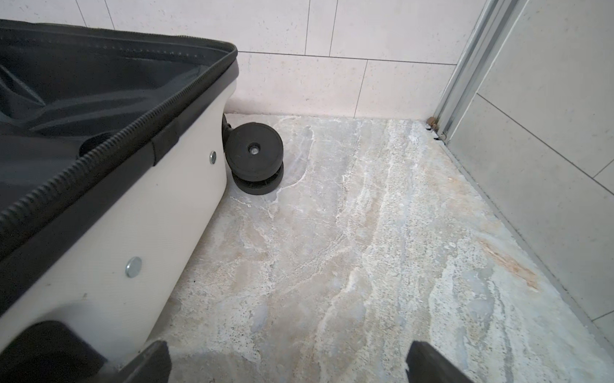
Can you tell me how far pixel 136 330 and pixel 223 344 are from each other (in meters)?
0.055

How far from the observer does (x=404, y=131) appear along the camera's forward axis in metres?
0.401

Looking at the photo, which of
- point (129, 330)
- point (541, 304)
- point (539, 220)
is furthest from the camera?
point (539, 220)

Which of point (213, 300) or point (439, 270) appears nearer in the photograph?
point (213, 300)

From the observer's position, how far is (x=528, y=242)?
31.3 cm

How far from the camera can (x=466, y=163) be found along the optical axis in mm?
405

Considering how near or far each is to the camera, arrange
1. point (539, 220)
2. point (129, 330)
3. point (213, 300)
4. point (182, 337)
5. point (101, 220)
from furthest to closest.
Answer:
point (539, 220) > point (213, 300) > point (182, 337) > point (129, 330) > point (101, 220)

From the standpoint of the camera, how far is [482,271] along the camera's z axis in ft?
0.741

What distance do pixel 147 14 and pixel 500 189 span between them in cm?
51.6

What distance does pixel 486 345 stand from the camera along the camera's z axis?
179 mm

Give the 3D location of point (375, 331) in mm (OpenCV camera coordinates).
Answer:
(49, 95, 176)

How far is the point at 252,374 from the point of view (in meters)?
0.147

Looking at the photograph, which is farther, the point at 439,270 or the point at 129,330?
the point at 439,270

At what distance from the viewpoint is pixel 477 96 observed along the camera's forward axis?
0.392m

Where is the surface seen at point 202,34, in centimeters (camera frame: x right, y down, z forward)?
(-14.5, -20.1, 34.2)

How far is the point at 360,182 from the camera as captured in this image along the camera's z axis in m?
0.297

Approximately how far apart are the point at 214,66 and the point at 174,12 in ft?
0.776

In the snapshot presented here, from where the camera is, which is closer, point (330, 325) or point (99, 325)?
point (99, 325)

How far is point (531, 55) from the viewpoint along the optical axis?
325 mm

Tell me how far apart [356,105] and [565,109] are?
24.4 centimetres

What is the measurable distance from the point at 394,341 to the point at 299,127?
28.7 cm

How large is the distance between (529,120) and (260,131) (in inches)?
12.77

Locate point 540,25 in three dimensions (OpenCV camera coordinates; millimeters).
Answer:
(269, -178, 317)
